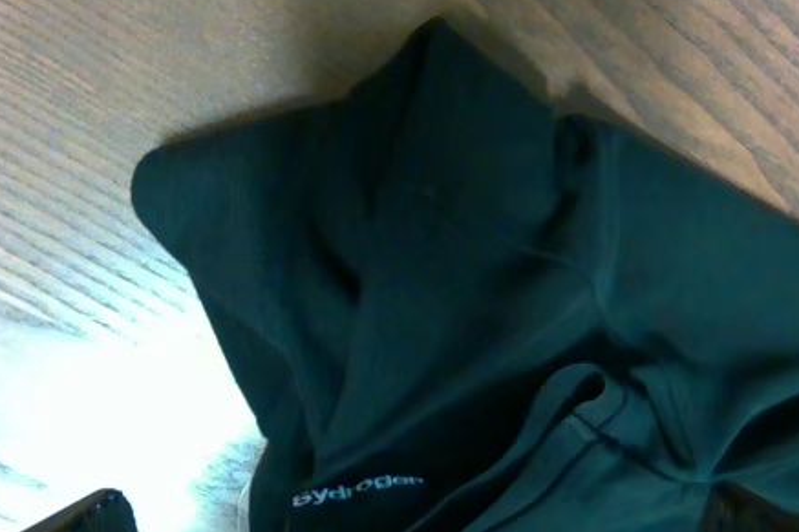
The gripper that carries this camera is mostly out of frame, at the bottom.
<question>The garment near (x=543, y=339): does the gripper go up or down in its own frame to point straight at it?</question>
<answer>down</answer>
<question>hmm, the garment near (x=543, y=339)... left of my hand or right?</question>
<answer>right</answer>
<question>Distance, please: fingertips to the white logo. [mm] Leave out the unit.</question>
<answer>170</answer>
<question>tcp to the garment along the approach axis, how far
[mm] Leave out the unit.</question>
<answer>154</answer>
